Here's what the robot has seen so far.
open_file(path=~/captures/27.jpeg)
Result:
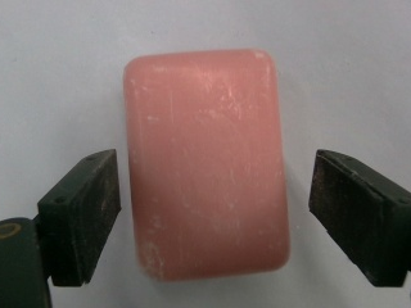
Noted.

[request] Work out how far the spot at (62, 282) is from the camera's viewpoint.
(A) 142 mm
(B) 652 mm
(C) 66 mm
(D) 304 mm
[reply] (C) 66 mm
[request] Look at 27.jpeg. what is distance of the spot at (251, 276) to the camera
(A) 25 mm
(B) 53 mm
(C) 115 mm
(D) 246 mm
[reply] (C) 115 mm
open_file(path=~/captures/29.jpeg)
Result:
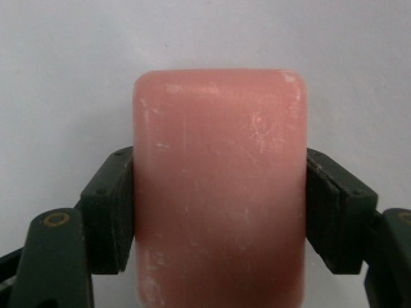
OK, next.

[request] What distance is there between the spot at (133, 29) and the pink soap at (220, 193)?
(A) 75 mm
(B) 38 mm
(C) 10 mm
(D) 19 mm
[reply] (A) 75 mm
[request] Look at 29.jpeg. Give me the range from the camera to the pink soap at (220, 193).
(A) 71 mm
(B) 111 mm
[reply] (A) 71 mm
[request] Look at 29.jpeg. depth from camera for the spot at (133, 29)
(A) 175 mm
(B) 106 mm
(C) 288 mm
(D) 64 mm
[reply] (B) 106 mm
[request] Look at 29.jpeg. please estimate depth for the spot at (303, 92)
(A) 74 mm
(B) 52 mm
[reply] (A) 74 mm
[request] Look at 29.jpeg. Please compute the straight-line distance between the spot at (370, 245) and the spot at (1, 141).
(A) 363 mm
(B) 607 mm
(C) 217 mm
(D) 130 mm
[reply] (D) 130 mm
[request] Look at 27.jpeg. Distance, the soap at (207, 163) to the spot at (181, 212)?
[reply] 18 mm
